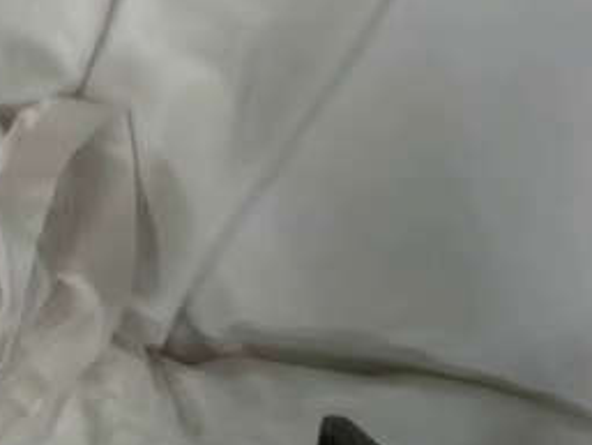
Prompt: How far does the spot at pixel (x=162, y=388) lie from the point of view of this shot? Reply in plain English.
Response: From where the picture was taken, the spot at pixel (x=162, y=388) is about 28 cm away.

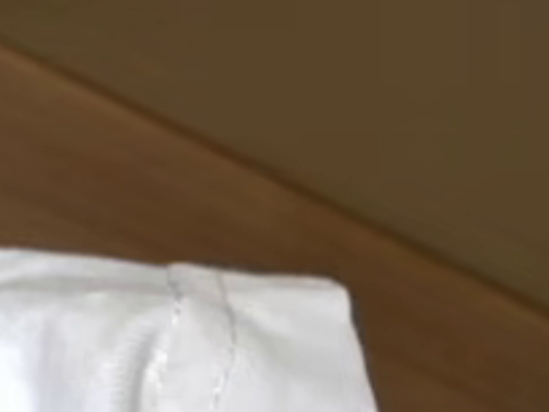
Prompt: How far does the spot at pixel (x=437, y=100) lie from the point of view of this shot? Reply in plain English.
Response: From where the picture was taken, the spot at pixel (x=437, y=100) is about 52 cm away.

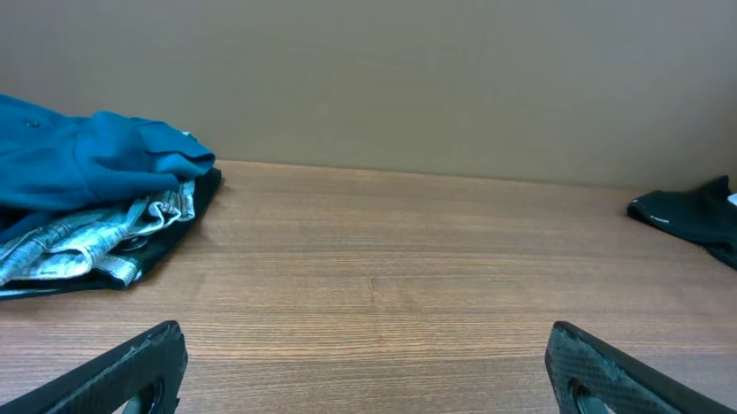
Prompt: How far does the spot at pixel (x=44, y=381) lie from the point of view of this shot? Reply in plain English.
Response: From where the picture was taken, the spot at pixel (x=44, y=381) is about 25 cm away.

